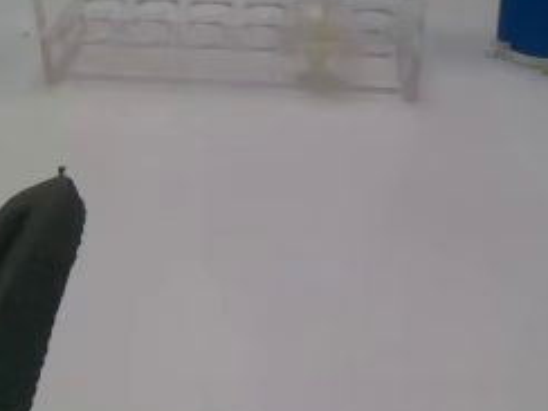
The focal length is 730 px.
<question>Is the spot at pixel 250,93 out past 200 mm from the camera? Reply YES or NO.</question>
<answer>YES</answer>
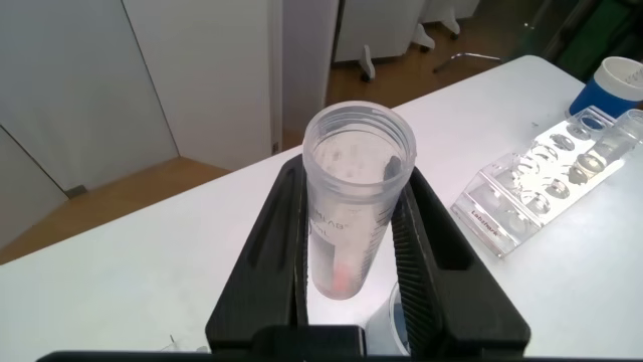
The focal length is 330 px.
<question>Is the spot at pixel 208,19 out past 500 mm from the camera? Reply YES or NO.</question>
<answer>YES</answer>
